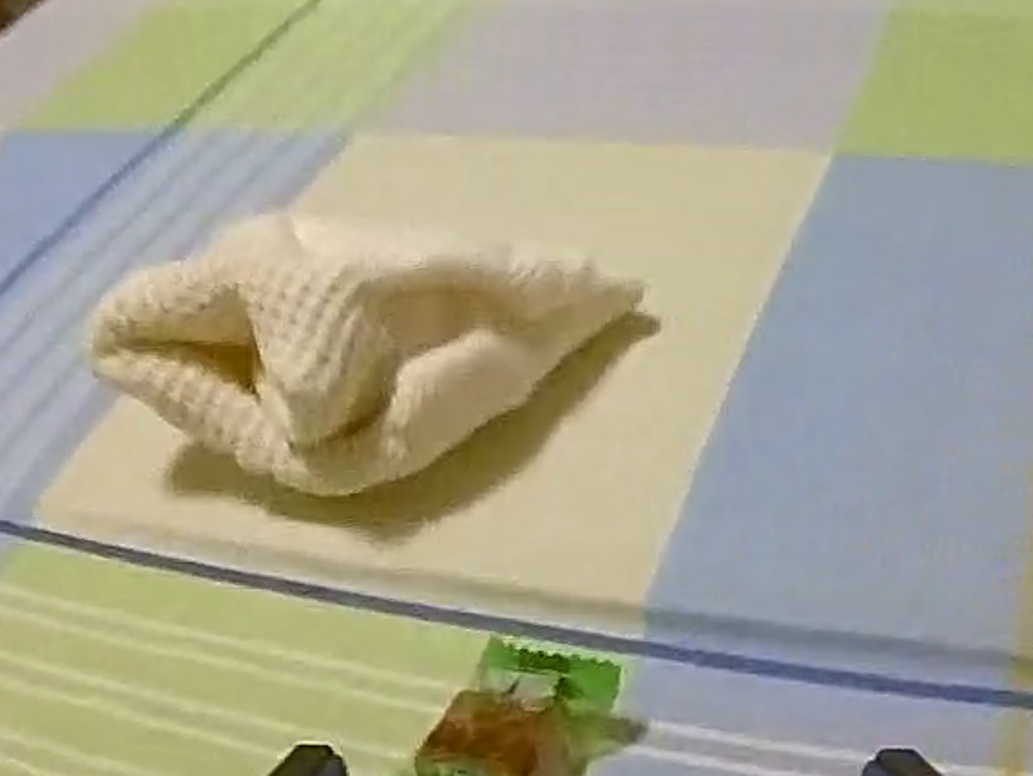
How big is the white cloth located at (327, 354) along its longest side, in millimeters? It measures roughly 93 mm.
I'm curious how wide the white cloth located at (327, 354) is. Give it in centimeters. Somewhere near 5.2 cm.
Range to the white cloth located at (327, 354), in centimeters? Looks like 24.8 cm.
